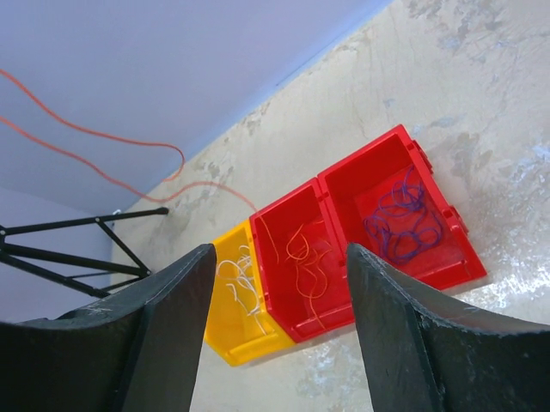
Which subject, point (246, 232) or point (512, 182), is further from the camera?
point (246, 232)

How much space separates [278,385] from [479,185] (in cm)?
36.8

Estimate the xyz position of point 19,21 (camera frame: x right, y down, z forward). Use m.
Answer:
(-0.404, -0.293, 0.515)

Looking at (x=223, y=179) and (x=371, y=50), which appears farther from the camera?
(x=223, y=179)

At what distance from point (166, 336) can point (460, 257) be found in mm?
366

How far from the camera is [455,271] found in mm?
339

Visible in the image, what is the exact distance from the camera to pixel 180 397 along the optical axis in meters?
0.10

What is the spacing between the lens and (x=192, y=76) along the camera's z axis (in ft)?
2.11

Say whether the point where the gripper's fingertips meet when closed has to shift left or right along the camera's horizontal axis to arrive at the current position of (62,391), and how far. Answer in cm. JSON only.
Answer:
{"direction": "left", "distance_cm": 3.3}

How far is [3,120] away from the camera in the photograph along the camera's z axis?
2.142 feet

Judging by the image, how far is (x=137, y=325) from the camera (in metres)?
0.07

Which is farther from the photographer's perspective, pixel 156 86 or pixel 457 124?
pixel 156 86

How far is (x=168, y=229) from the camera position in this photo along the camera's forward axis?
2.466 ft

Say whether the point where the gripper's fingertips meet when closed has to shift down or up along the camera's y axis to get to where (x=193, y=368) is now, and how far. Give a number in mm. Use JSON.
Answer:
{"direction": "down", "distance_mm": 36}

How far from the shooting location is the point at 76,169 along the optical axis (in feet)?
2.61

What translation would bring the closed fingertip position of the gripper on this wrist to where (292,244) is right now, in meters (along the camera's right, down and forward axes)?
(0.018, 0.033, 0.372)

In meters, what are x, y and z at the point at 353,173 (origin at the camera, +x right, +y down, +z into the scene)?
(0.092, -0.048, 0.435)

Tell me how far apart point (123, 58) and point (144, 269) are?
0.41 metres

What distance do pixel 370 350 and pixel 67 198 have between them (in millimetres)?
972

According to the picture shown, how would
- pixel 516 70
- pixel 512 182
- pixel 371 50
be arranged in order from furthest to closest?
1. pixel 371 50
2. pixel 516 70
3. pixel 512 182

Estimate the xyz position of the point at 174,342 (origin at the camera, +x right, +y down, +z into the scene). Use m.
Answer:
(-0.030, 0.037, 0.095)

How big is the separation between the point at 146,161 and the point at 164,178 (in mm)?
56

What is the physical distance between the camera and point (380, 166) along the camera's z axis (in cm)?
43.0

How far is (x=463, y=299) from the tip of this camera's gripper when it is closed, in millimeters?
300

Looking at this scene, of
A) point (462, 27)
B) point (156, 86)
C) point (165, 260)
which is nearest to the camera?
point (462, 27)

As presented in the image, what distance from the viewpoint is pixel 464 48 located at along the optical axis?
0.45 metres
